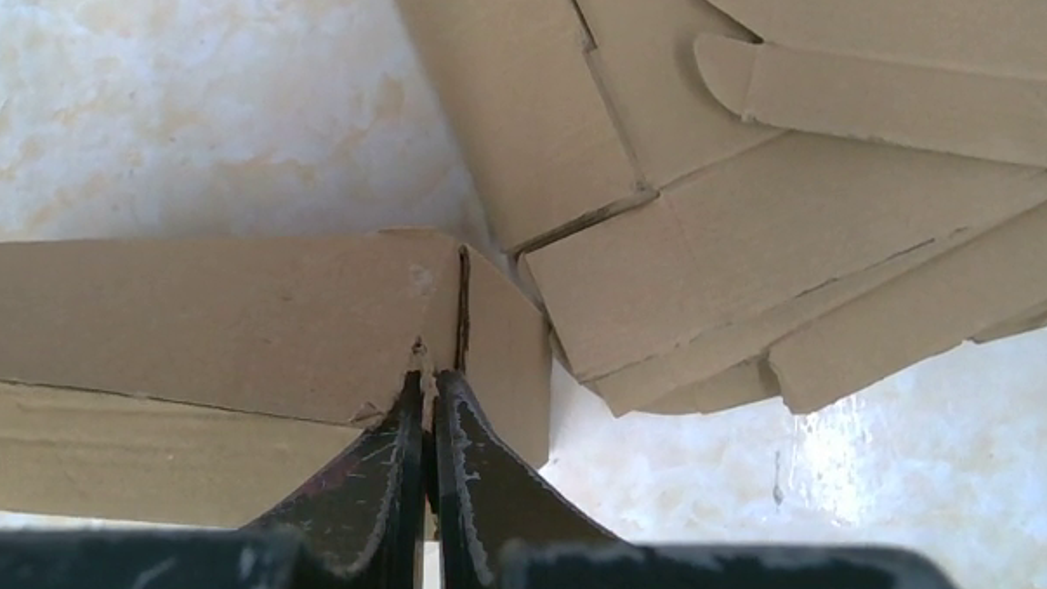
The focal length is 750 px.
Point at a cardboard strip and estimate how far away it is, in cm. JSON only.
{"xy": [1028, 261], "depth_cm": 26.8}
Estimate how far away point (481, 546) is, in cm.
6.9
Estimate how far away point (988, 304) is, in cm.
27.4
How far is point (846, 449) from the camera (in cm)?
30.8
